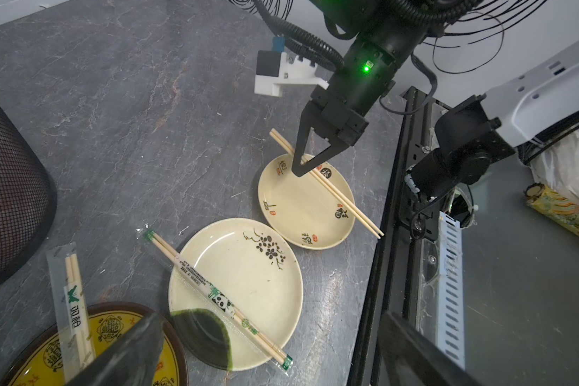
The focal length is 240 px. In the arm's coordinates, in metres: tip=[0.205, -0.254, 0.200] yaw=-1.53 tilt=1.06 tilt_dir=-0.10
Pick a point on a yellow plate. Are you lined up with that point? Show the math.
Yellow plate: at (33, 378)
Going straight down, the gripper lands at: (227, 341)
Offset right in the picture ~ -0.163 m
Offset up in the picture ~ -0.026 m
Picture right, in the arm's axes = (cos(yaw), sin(yaw)) = (cos(-1.53), sin(-1.53)) = (0.041, -0.999)
Picture up, in the arm's axes = (-sin(yaw), cos(yaw)) = (0.999, 0.041)
Move = offset right * picture right + offset up * picture up = -0.163 * (0.041, -0.999) + (-0.026) * (0.999, 0.041) = (-0.033, 0.162) m
Goal = tip + move = (0.205, -0.254) + (-0.033, 0.162) = (0.172, -0.092) m
Distance to move = sqrt((-0.033)**2 + 0.162**2) = 0.165 m
Lined up (within 0.02 m)? 0.165 >= 0.02, so no
